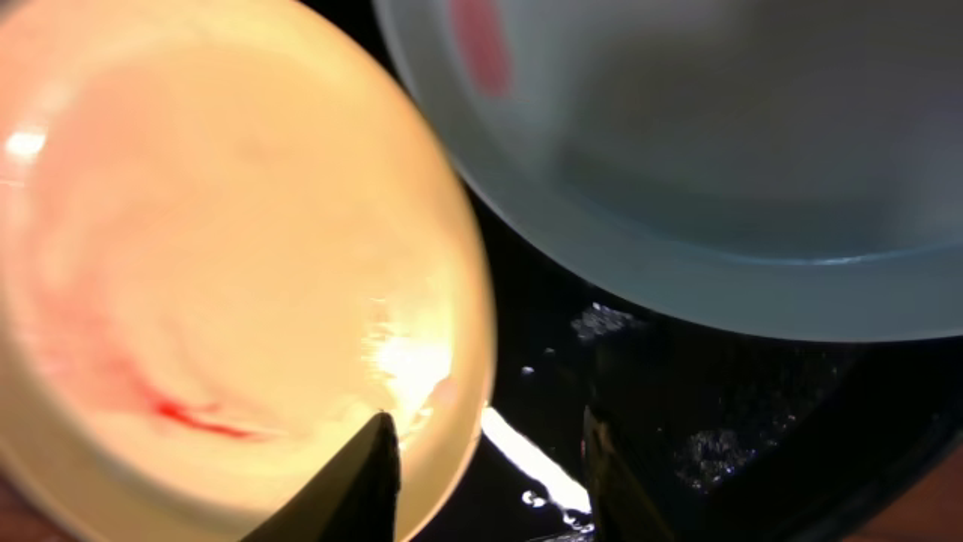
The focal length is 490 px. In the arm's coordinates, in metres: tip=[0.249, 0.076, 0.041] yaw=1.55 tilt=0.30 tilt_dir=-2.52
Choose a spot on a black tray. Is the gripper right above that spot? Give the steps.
Black tray: pixel (723, 407)
Going straight down, the gripper lands at: (508, 356)
Offset right in the picture: about 0.060 m
Offset up in the picture: about -0.012 m
Picture right, in the arm's axes = (cos(yaw), sin(yaw)) = (cos(1.55), sin(1.55)) = (0.021, 1.000)
Picture up, in the arm's axes = (-sin(yaw), cos(yaw)) = (-1.000, 0.021)
Move = offset right * picture right + offset up * picture up = 0.060 * (0.021, 1.000) + (-0.012) * (-1.000, 0.021) = (0.013, 0.060) m
New position = tip + move = (0.249, 0.076) + (0.013, 0.060) = (0.262, 0.136) m
Distance to move = sqrt(0.013^2 + 0.060^2) = 0.061 m
Lined up (within 0.02 m)? 0.061 >= 0.02, so no
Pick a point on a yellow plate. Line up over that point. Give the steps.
Yellow plate: pixel (226, 271)
Going straight down, the gripper lands at: (508, 356)
Offset right in the picture: about -0.089 m
Offset up in the picture: about 0.021 m
Picture right, in the arm's axes = (cos(yaw), sin(yaw)) = (cos(1.55), sin(1.55)) = (0.021, 1.000)
Picture up, in the arm's axes = (-sin(yaw), cos(yaw)) = (-1.000, 0.021)
Move = offset right * picture right + offset up * picture up = -0.089 * (0.021, 1.000) + 0.021 * (-1.000, 0.021) = (-0.023, -0.089) m
New position = tip + move = (0.249, 0.076) + (-0.023, -0.089) = (0.226, -0.013) m
Distance to move = sqrt((-0.023)^2 + (-0.089)^2) = 0.092 m
Lined up before moving (within 0.02 m)? 0.092 >= 0.02, so no
